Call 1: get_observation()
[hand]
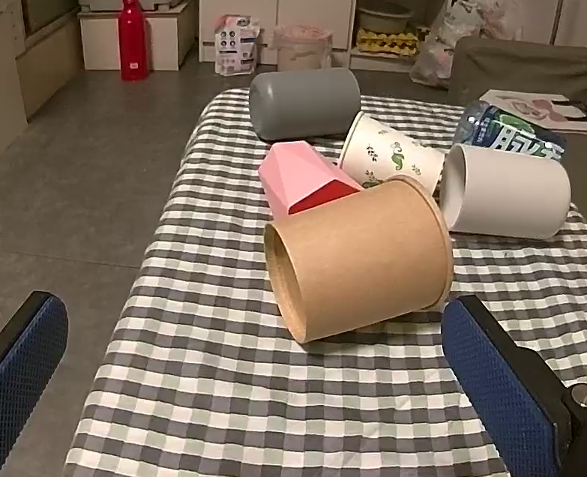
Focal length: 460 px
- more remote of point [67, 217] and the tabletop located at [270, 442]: point [67, 217]
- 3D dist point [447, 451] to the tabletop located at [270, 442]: 9 cm
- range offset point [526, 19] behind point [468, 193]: 142 cm
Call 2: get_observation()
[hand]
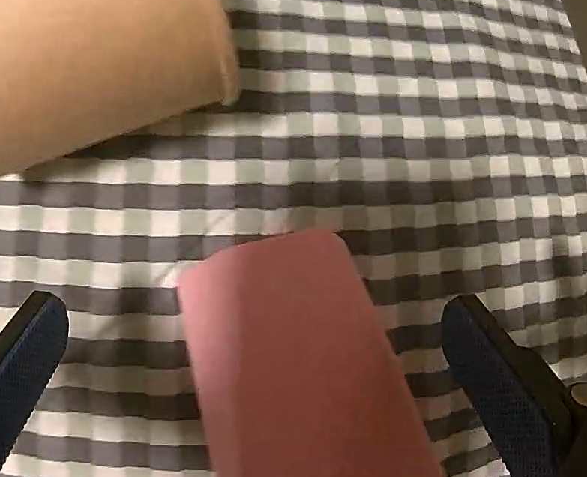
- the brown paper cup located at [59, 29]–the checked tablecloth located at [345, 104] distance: 12 cm
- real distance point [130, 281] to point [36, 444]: 7 cm
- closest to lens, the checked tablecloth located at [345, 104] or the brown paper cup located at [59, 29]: the brown paper cup
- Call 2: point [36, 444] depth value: 13 cm
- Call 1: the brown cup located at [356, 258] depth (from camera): 24 cm
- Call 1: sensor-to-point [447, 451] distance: 22 cm
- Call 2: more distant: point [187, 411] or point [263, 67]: point [263, 67]
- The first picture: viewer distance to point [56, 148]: 134 cm
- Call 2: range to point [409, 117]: 18 cm
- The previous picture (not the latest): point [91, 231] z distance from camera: 107 cm
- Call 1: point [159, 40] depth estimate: 183 cm
